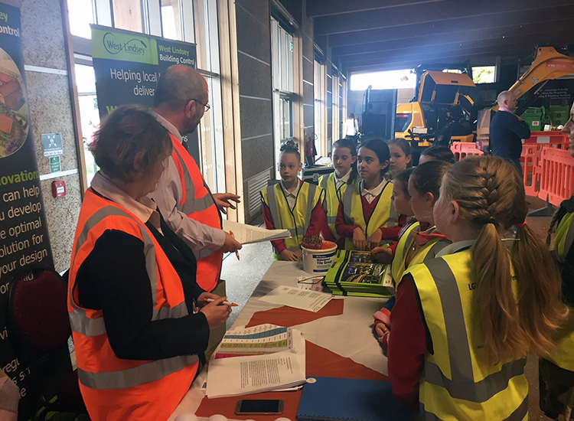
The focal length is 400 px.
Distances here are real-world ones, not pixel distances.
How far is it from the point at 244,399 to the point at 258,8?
550cm

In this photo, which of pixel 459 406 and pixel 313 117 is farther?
pixel 313 117

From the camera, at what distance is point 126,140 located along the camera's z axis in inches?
40.0

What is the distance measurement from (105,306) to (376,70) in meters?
23.7

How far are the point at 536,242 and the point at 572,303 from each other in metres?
0.50

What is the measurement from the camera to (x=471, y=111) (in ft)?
32.7

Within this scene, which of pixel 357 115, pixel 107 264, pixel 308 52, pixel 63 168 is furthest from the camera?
pixel 357 115

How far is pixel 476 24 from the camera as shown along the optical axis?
1047 cm

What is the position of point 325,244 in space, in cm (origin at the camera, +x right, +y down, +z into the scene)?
(19, 17, 201)

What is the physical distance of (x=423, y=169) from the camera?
4.97ft

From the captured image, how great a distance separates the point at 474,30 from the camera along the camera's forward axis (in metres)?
11.2

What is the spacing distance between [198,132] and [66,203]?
7.14ft

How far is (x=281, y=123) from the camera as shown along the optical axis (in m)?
7.88

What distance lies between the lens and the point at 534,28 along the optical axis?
11531 millimetres

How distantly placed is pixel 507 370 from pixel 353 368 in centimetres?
42

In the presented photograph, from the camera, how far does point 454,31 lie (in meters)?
11.1

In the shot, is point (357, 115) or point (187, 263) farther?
point (357, 115)

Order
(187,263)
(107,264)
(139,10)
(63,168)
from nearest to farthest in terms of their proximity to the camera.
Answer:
(107,264) < (187,263) < (63,168) < (139,10)

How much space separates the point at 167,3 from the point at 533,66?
264 inches

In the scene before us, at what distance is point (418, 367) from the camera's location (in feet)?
3.19

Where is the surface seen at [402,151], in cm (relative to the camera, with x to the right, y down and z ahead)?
(94, -49, 329)

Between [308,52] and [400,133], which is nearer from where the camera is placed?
[308,52]

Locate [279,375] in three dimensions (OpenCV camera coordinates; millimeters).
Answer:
(-21, 481, 1170)
